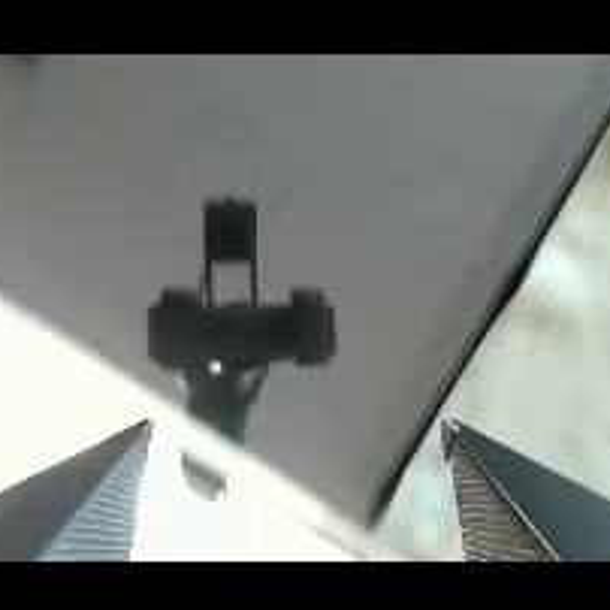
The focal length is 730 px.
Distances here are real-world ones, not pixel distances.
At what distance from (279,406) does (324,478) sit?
39mm

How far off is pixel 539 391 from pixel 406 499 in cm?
7.6

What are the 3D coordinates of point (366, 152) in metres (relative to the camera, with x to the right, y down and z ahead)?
(0.026, -0.065, 0.312)

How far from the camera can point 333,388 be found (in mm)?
320

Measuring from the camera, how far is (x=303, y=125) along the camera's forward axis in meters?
0.310

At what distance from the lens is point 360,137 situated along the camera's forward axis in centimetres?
31.2

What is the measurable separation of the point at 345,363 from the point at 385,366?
17 millimetres

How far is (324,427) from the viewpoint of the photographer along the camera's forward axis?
32.1 centimetres

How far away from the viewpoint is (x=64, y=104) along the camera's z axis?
0.302 metres

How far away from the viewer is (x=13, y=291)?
12.13 inches

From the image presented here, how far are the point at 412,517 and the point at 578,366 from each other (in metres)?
0.100

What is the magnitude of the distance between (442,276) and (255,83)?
115 millimetres

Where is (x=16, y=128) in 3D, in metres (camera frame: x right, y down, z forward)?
(-0.120, -0.074, 0.302)

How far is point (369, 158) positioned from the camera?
31.2 cm

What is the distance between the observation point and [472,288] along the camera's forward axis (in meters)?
0.320

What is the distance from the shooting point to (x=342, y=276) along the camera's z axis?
31.6 centimetres

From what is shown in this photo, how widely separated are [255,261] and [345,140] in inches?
2.54

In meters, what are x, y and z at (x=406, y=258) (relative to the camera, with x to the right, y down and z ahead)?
(0.044, -0.020, 0.317)
